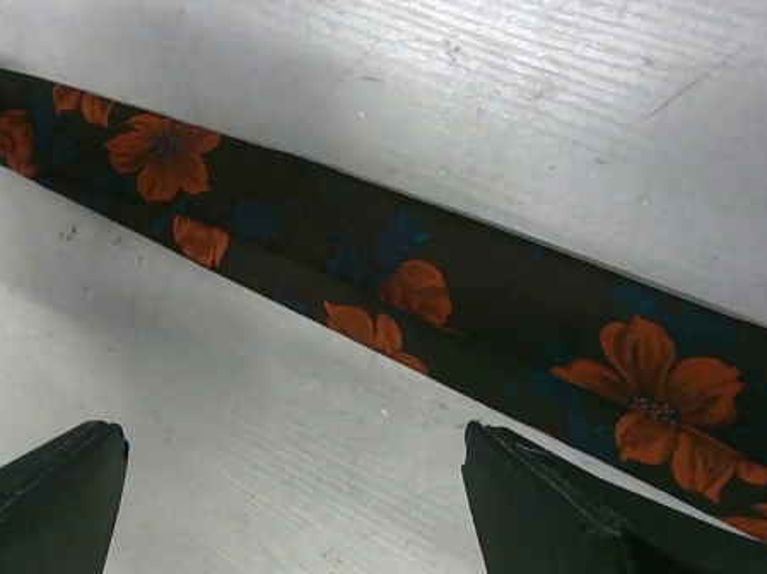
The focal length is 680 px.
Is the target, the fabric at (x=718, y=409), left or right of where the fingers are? Right
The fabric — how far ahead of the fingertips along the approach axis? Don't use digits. One centimetre
